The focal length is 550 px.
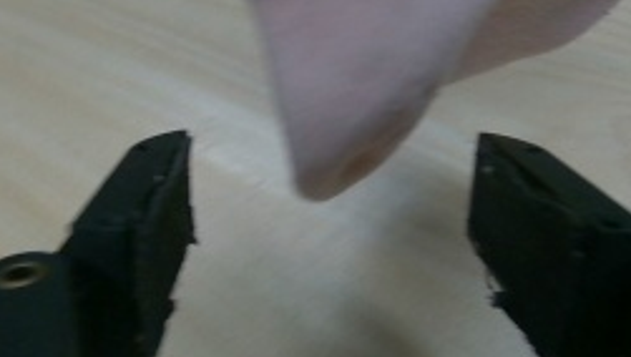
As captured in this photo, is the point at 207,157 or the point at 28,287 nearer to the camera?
the point at 28,287

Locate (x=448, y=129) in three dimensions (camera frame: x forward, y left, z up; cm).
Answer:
(17.0, -4.1, 1.5)

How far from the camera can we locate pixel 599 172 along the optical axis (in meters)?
0.158

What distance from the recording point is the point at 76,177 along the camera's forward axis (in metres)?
0.172

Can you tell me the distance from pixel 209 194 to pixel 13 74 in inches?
3.99

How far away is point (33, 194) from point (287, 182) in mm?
81

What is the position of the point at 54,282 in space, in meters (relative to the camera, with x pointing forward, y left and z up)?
(0.060, 0.029, -0.012)

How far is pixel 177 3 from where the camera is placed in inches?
8.42

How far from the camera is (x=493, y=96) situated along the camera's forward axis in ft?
0.575

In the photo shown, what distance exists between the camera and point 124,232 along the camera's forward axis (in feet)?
0.211

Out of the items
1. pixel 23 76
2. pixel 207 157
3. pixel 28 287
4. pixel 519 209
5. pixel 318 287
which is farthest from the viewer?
pixel 23 76

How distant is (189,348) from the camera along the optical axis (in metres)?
0.140

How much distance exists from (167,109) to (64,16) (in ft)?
0.248

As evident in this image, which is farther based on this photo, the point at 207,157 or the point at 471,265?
the point at 207,157

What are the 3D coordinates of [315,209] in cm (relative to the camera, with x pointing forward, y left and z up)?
(15.9, 0.0, -0.9)

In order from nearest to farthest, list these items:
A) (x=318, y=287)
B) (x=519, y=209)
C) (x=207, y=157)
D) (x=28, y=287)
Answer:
(x=28, y=287) < (x=519, y=209) < (x=318, y=287) < (x=207, y=157)

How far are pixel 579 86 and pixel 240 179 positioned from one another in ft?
0.361

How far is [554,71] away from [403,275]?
8.7 centimetres

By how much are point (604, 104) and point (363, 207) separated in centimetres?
8.2

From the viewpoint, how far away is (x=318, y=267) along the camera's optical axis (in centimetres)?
14.9

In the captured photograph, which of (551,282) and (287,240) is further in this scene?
(287,240)

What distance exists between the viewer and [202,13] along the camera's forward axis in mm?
209

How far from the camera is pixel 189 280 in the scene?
15.0 centimetres
